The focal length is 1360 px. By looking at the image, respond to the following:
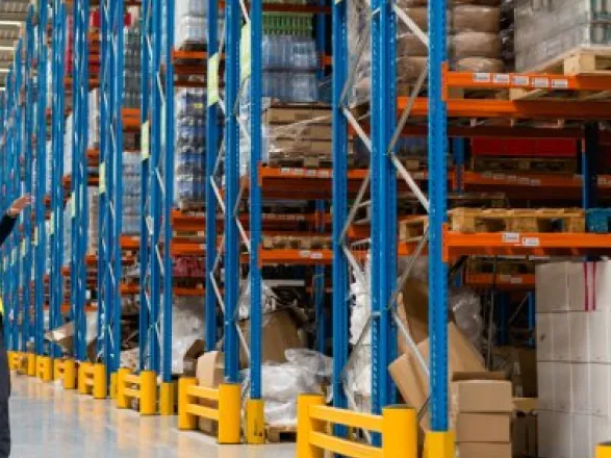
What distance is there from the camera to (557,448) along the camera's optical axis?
720cm

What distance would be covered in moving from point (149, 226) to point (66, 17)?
651cm

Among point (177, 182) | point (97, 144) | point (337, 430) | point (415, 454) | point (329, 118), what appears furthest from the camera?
point (97, 144)

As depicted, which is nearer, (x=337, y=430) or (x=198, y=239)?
(x=337, y=430)

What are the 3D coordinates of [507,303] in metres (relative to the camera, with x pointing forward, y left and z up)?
(11.58, -1.69, -0.63)

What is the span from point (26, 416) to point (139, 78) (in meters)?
4.52

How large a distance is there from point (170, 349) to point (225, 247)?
218 cm

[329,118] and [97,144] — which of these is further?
[97,144]

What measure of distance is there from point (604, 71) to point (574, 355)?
4.72 feet

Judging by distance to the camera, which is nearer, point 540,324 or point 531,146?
point 540,324

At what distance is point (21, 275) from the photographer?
2620cm

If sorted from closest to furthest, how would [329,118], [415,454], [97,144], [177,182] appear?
[415,454] → [329,118] → [177,182] → [97,144]

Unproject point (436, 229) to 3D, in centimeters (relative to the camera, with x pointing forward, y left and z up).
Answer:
(656, -63, 0)

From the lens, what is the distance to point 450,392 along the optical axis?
23.1 feet

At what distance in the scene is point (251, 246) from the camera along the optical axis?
932 centimetres

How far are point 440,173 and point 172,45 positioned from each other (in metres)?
5.67

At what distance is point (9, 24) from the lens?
28519 millimetres

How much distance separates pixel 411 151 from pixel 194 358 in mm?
3674

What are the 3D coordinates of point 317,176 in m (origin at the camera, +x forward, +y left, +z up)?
(9.39, -0.09, 0.36)

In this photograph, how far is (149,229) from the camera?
43.3 ft

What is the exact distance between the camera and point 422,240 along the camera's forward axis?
22.4 feet

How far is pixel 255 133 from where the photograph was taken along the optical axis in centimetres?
917

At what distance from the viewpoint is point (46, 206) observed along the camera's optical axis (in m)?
22.6
